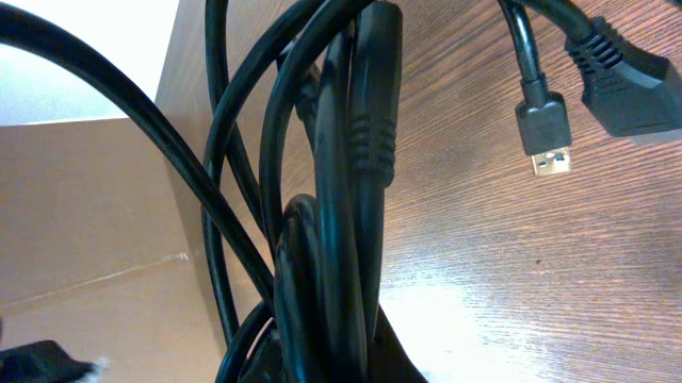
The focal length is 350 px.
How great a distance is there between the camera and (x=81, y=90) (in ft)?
2.595

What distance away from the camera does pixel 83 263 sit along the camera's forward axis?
814 millimetres

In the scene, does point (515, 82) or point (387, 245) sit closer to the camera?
point (515, 82)

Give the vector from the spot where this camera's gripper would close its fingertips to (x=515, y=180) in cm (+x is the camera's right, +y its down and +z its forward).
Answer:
(11.1, -4.1, 12.1)

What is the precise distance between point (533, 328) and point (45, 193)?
3.323ft

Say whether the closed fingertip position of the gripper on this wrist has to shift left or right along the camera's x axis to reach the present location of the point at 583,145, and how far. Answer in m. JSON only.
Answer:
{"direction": "right", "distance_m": 0.131}

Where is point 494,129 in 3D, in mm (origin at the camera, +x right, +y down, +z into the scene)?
(99, -39, 219)

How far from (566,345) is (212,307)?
2.858ft

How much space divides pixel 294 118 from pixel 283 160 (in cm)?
6.1

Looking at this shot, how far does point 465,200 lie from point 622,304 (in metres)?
0.103

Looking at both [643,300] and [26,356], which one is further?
[643,300]

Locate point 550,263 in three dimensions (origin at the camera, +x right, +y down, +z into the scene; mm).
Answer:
(129, 45, 208)

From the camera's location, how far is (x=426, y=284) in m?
0.291

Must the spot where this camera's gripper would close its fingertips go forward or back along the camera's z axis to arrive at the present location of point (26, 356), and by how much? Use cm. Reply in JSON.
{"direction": "forward", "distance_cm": 3.9}

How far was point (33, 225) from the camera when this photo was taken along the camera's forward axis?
784mm

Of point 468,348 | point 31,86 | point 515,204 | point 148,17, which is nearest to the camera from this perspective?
point 515,204

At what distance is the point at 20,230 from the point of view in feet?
2.524

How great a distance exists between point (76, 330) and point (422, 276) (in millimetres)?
857

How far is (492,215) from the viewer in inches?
9.11

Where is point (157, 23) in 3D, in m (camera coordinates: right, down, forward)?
(-0.352, -0.324, 0.667)

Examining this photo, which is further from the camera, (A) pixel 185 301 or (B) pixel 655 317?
(A) pixel 185 301

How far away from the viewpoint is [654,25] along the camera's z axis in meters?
0.153

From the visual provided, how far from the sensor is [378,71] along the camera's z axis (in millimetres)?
81

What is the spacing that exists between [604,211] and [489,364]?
144mm

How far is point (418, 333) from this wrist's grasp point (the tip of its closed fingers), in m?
0.247

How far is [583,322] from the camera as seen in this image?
0.200 metres

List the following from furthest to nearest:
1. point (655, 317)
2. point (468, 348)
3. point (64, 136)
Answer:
point (64, 136), point (468, 348), point (655, 317)
